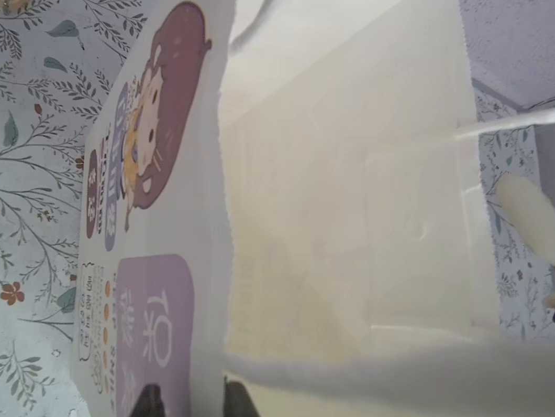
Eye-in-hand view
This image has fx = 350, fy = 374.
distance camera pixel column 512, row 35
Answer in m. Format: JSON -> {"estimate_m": 0.717}
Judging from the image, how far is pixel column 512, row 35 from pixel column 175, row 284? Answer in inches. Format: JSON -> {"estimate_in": 31.7}
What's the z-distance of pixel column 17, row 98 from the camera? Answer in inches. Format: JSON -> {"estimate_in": 11.2}
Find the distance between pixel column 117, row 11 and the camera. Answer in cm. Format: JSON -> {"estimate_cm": 36.0}
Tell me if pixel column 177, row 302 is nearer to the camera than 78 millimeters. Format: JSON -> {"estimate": false}
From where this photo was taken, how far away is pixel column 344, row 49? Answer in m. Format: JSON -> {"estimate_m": 0.213}
